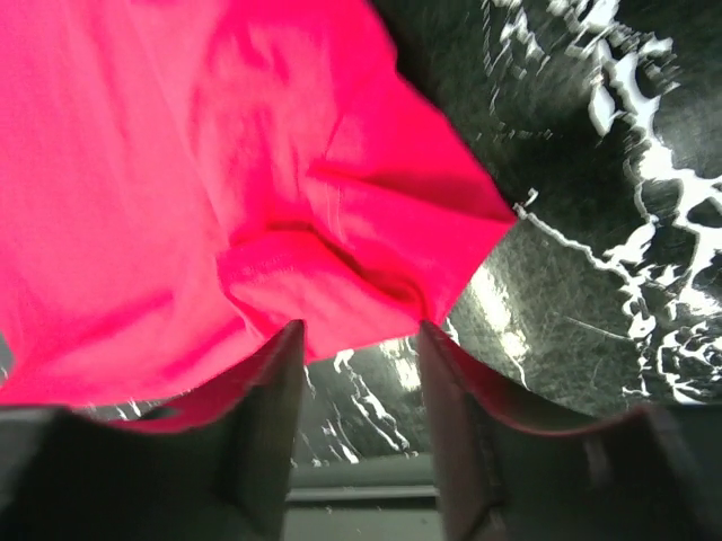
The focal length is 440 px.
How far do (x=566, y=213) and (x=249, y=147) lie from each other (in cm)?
15.3

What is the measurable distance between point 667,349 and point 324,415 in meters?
0.205

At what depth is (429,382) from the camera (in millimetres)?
132

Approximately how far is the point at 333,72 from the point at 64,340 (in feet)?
1.215

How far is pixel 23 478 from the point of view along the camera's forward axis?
33 mm

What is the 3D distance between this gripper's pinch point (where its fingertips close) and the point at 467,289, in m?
0.082

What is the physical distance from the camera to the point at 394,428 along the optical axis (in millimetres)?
274

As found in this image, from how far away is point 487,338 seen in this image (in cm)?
21.8

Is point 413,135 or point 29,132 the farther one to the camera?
point 29,132

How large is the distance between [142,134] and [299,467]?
26.1 centimetres

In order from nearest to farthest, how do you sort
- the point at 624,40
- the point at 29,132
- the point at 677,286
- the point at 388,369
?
1. the point at 624,40
2. the point at 677,286
3. the point at 388,369
4. the point at 29,132

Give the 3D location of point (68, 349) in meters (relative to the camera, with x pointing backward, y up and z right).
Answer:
(-0.387, -0.066, -0.263)

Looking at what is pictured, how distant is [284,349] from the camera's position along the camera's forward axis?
115 millimetres

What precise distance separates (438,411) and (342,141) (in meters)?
0.132

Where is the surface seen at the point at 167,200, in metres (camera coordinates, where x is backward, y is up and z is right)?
(-0.284, 0.049, -0.128)

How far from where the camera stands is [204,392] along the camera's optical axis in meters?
0.088

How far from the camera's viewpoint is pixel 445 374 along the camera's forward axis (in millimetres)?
104

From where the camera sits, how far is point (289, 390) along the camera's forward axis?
0.121 m

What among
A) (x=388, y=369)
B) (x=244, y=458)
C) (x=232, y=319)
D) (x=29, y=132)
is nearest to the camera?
(x=244, y=458)

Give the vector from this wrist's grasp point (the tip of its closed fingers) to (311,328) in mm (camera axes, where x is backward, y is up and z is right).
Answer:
(-90, -9, -27)

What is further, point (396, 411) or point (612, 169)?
point (396, 411)

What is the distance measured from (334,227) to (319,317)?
49 mm

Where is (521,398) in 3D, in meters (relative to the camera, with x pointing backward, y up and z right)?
(-0.084, -0.024, 0.030)

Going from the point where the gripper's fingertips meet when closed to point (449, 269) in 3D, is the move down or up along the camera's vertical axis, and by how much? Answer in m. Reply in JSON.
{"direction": "up", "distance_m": 0.022}

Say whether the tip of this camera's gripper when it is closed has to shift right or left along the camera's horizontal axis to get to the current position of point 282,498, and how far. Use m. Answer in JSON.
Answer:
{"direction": "left", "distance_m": 0.019}

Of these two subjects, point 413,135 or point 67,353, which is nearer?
point 413,135

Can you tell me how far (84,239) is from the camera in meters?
0.354
